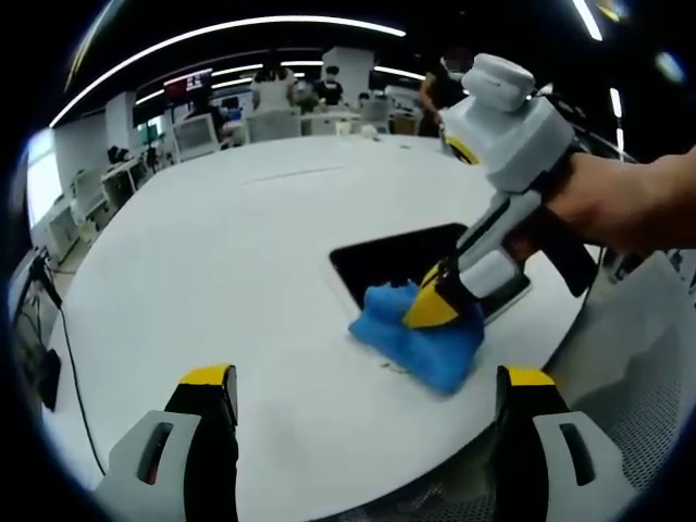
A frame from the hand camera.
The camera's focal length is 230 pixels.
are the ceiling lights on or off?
the ceiling lights are on.

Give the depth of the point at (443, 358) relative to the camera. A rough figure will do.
about 16cm

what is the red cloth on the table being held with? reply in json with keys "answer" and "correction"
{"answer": "a white and black gripper with yellow tips", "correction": "the cloth is blue, not red"}

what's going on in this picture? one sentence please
in an office, someone's arm with a hand-held gripper is holding a blue cloth by a dark, flat tray-like object on a big white table, with people and desks in the background.

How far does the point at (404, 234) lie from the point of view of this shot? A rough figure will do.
about 32cm

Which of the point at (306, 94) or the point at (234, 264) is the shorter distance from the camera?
the point at (234, 264)

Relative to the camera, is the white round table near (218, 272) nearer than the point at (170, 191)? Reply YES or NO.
YES

